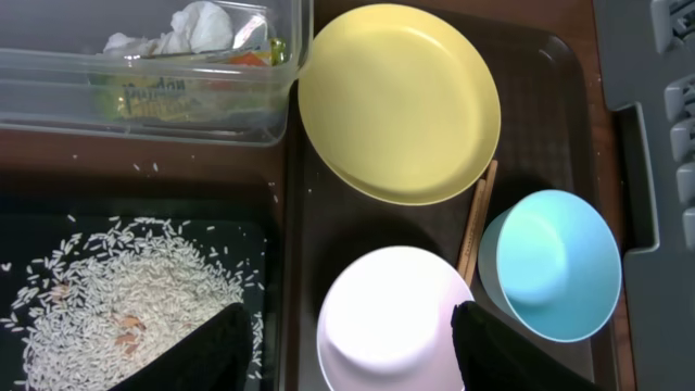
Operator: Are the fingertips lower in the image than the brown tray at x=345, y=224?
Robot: yes
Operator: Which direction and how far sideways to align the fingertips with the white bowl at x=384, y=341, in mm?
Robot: 28 to the right
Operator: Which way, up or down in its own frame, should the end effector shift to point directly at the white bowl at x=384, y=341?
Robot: down
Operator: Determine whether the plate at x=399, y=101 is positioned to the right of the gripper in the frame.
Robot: yes
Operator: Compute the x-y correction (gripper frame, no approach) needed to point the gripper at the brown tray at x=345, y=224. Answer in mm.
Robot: 3 to the left / 78 down
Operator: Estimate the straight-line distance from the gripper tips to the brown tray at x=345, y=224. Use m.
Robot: 0.198
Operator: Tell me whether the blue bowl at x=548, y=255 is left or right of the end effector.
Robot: right
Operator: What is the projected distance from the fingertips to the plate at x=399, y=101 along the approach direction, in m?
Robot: 0.258
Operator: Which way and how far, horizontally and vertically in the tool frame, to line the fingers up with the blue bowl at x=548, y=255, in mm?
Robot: 185 to the right / 121 down
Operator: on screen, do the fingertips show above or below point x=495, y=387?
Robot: above
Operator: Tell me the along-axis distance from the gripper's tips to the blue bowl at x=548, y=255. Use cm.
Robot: 19.8
